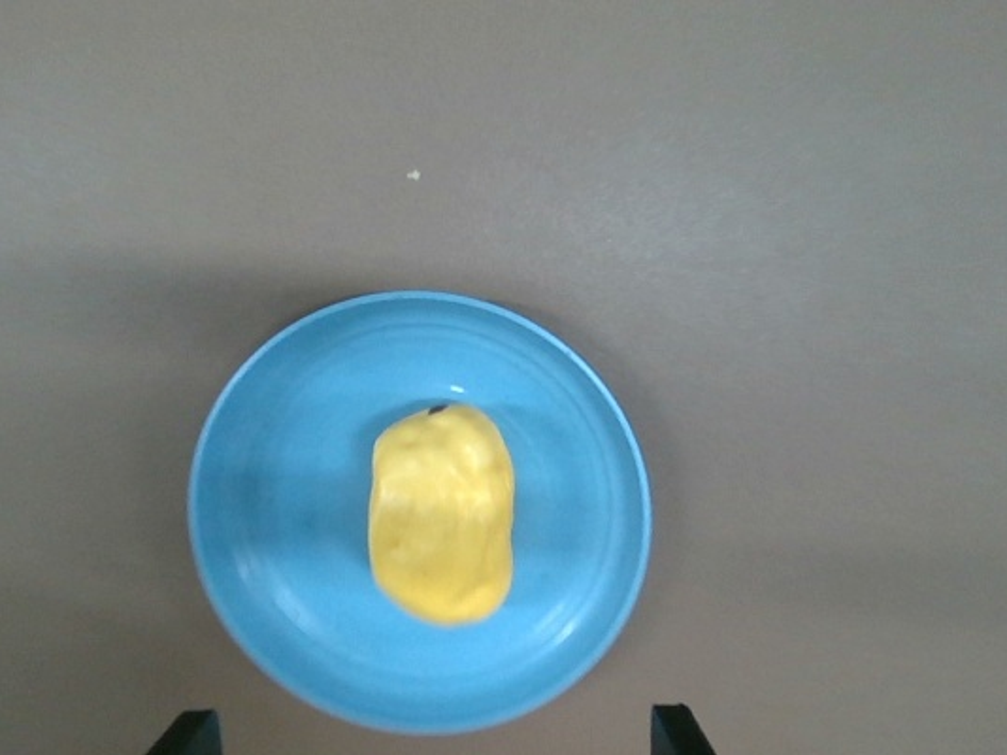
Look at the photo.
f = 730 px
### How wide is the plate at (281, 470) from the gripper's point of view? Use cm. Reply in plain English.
Close to 19.5 cm.

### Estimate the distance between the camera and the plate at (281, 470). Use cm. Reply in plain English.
About 32.2 cm.

